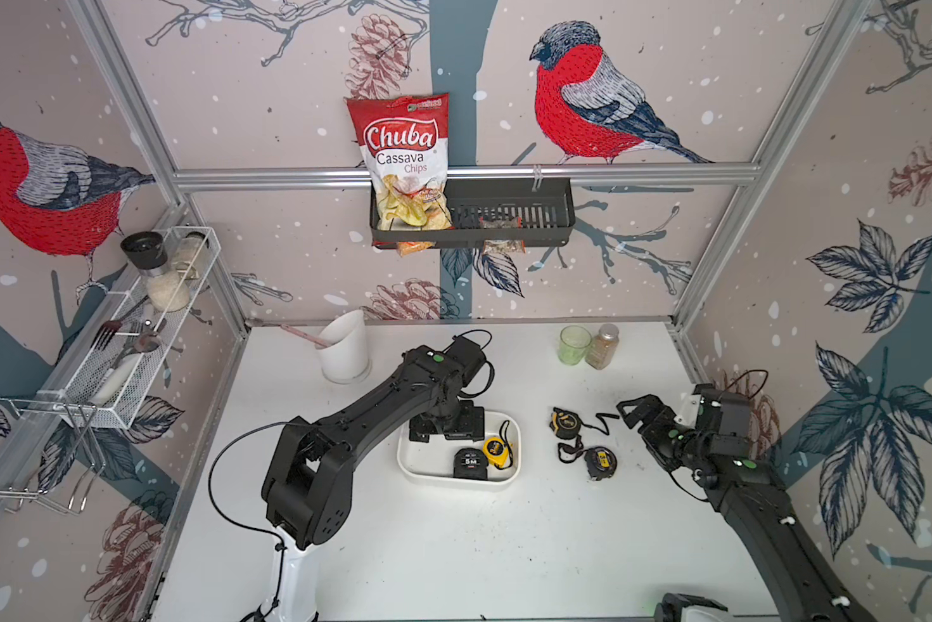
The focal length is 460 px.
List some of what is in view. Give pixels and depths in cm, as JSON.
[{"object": "white pitcher", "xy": [346, 360], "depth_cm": 104.4}]
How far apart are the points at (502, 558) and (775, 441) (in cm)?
61.2
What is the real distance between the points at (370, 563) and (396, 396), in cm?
41.7
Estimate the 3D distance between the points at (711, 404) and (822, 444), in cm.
37.9
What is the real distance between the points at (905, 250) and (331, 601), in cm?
105.4
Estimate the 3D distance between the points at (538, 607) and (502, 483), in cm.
21.5
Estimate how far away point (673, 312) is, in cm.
126.1
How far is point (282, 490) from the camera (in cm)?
53.2
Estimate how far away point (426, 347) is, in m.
0.697
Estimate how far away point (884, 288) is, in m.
0.704
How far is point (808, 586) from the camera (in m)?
0.446
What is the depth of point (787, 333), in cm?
89.5
